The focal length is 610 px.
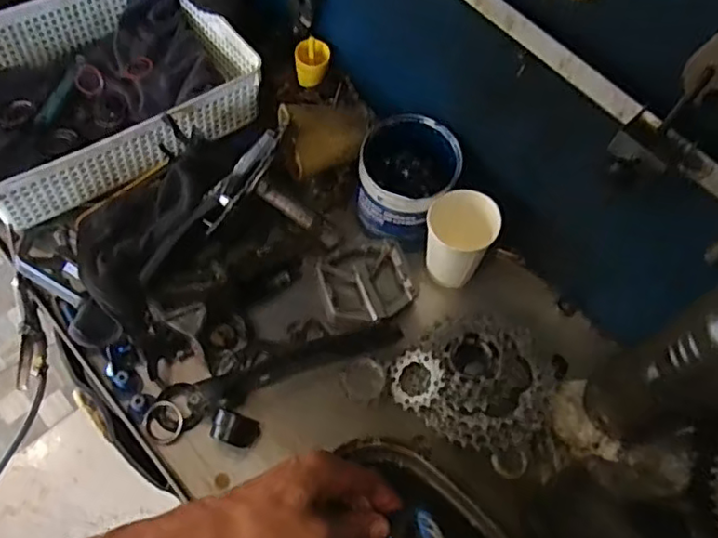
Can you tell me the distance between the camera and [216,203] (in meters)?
0.599

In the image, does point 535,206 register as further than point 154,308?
Yes

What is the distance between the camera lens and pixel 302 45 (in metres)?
0.707

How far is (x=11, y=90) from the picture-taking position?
702 millimetres

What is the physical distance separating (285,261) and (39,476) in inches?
40.03

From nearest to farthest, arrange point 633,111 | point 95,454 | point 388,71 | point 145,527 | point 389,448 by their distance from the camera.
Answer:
point 145,527, point 633,111, point 389,448, point 388,71, point 95,454

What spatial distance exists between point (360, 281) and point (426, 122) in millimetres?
178

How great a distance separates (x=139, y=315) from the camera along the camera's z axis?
0.591m

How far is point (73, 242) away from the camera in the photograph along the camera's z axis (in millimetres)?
611

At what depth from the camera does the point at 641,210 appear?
60.5 cm

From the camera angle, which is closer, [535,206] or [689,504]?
[689,504]

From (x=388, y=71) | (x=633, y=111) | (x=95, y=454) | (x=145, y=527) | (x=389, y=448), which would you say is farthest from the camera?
(x=95, y=454)

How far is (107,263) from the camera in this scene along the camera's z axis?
1.871ft

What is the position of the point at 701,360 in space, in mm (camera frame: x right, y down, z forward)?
(234, 62, 434)

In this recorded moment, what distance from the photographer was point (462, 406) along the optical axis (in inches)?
22.61

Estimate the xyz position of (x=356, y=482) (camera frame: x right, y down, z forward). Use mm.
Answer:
(-2, 156, 446)

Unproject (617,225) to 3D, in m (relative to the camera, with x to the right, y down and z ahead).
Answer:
(0.258, -0.044, 0.629)

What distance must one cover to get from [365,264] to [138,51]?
0.375m

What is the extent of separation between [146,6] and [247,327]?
436 millimetres

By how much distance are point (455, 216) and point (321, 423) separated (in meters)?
0.237

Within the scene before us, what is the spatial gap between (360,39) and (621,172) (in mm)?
355

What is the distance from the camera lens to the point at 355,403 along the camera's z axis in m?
0.593
